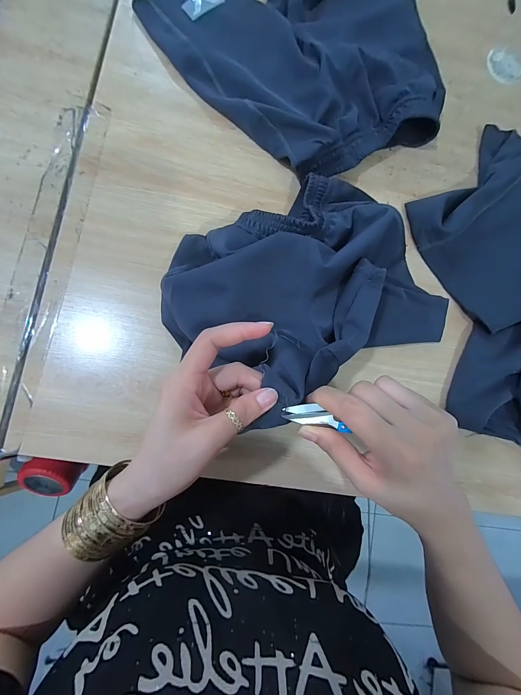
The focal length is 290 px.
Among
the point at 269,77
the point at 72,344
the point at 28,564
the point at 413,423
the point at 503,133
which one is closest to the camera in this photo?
the point at 413,423

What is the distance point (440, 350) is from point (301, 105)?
1.261 feet

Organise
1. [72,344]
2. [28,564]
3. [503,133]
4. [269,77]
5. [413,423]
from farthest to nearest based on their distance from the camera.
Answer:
1. [503,133]
2. [269,77]
3. [72,344]
4. [28,564]
5. [413,423]

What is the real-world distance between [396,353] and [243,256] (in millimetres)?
251

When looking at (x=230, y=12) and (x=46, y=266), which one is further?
(x=230, y=12)

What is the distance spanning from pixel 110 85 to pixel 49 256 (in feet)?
0.804

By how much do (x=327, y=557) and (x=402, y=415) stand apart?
285 millimetres

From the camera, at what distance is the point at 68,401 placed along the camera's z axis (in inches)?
13.43

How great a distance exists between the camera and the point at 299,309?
311 millimetres

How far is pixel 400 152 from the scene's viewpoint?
0.426 m

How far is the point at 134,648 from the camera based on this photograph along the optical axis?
159 millimetres

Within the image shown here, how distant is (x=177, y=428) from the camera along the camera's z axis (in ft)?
0.608

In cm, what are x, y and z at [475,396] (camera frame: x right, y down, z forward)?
(28.8, 6.5, 38.4)

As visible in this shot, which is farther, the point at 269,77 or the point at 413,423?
the point at 269,77

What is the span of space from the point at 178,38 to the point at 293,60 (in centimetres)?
15.8

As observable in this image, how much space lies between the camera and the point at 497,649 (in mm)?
233

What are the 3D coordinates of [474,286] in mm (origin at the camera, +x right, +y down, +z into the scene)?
(302, -86, 405)

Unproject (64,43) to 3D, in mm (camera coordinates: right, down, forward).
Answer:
(-258, -400, 377)

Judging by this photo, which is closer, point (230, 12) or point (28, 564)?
point (28, 564)

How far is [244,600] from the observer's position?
7.63 inches

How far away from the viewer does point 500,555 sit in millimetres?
1303

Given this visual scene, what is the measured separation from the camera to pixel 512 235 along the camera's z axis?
39.2cm

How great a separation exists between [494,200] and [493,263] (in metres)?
0.086
